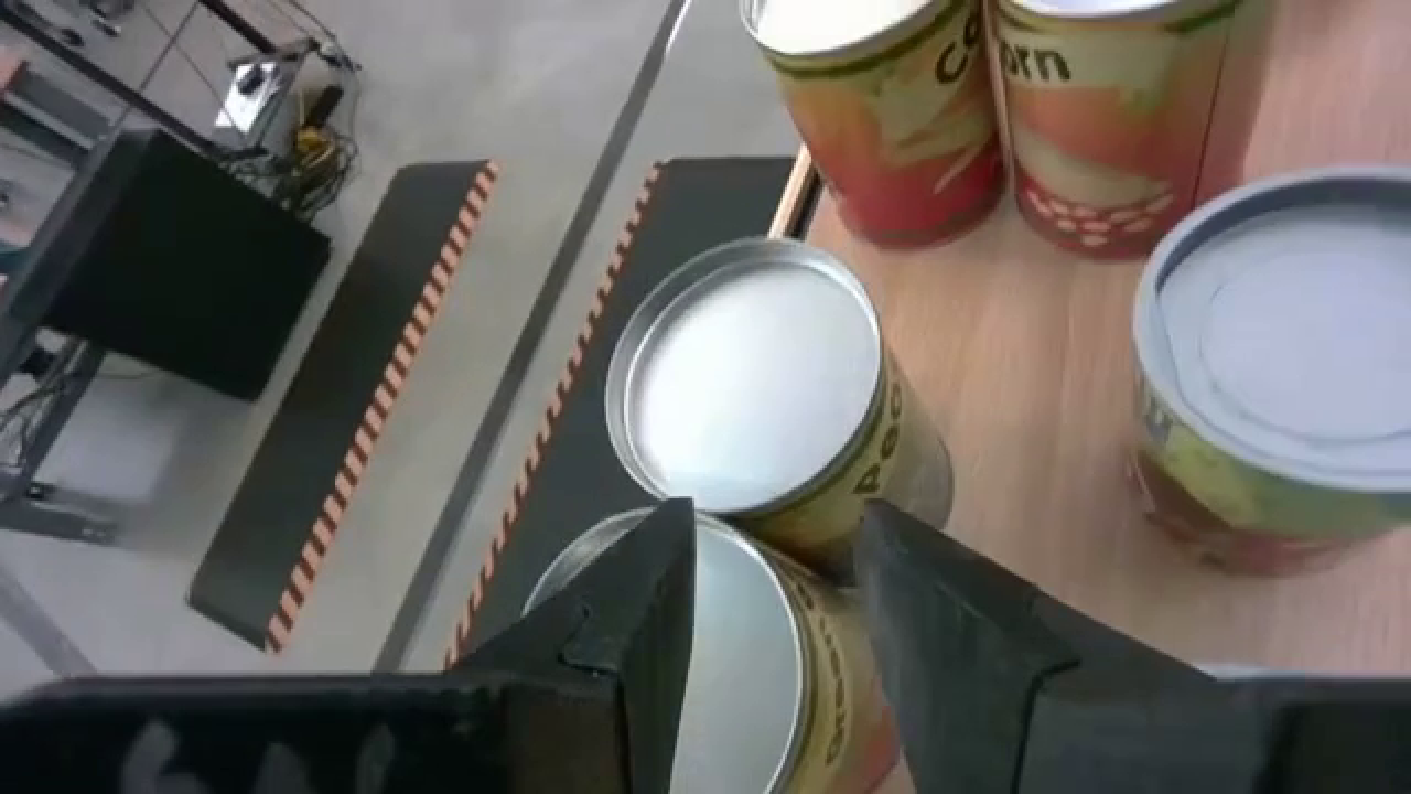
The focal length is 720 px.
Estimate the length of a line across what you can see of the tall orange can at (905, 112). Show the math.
True size ≈ 5.9 cm
Edge pixels: (796, 127), (991, 101)
Size in pixels = √((991 − 796)² + (127 − 101)²) = 197 px
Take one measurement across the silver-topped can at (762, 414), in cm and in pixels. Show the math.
True size ≈ 9.6 cm
Edge pixels: (685, 263), (847, 581)
Size in pixels = √((847 − 685)² + (581 − 263)²) = 357 px
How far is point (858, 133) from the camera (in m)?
0.215
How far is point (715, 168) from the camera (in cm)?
168.9
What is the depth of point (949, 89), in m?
0.203
